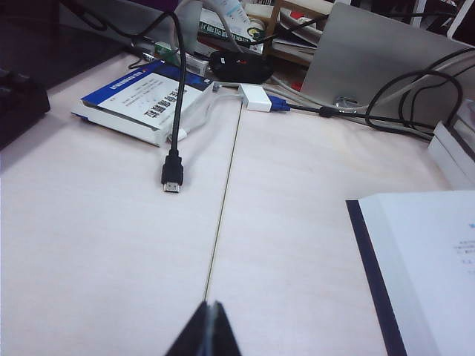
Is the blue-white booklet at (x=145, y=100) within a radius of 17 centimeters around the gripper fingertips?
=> no
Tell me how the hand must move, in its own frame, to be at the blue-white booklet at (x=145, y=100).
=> 11.1 centimeters to the left, 3.3 centimeters down and 32.8 centimeters forward
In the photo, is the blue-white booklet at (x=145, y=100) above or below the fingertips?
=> above
